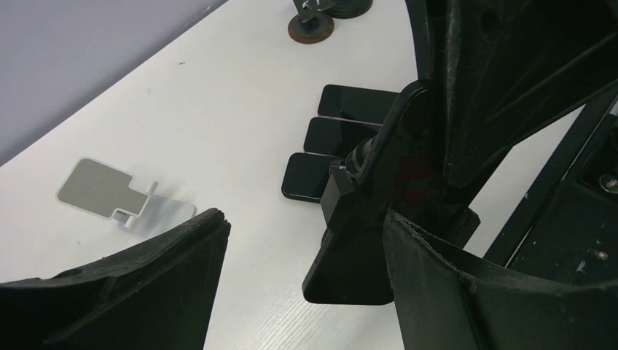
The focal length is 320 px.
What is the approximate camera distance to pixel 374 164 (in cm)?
14.5

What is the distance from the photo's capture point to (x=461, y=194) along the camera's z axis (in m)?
0.163

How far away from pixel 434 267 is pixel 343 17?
25.93 inches

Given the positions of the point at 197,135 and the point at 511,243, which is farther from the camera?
the point at 197,135

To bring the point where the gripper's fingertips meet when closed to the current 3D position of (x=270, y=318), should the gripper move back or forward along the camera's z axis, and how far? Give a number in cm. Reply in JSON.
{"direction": "forward", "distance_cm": 25.3}

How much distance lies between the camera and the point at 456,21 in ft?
0.331

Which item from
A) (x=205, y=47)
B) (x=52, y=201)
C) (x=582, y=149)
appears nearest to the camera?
(x=582, y=149)

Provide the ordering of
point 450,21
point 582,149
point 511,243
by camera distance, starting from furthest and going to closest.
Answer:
point 582,149
point 511,243
point 450,21

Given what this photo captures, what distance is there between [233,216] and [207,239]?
1.179ft

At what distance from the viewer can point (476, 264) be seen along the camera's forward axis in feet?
0.268

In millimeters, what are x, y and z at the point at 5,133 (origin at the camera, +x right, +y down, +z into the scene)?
(-542, -80, 552)

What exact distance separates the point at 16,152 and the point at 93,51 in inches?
9.30

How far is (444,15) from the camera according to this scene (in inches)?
4.62

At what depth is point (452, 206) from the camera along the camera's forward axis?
169 mm

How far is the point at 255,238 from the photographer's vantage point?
1.480ft

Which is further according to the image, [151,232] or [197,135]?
[197,135]

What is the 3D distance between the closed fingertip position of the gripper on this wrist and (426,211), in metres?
0.068

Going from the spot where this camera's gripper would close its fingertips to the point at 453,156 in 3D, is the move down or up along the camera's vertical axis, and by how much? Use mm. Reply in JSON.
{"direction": "up", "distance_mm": 26}

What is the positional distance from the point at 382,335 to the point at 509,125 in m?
0.331

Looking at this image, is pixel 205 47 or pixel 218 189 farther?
pixel 205 47

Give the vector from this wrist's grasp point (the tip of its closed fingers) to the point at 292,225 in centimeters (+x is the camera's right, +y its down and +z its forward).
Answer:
(-2.5, 5.1, 30.5)

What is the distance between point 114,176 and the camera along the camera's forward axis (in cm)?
40.5

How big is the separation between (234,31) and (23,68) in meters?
0.364

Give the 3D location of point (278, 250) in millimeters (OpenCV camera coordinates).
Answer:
(-48, 100, 440)

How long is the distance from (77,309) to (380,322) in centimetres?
38.6

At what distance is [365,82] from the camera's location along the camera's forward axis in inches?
22.05

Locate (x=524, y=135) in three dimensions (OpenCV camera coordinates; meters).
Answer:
(0.090, -0.018, 0.133)
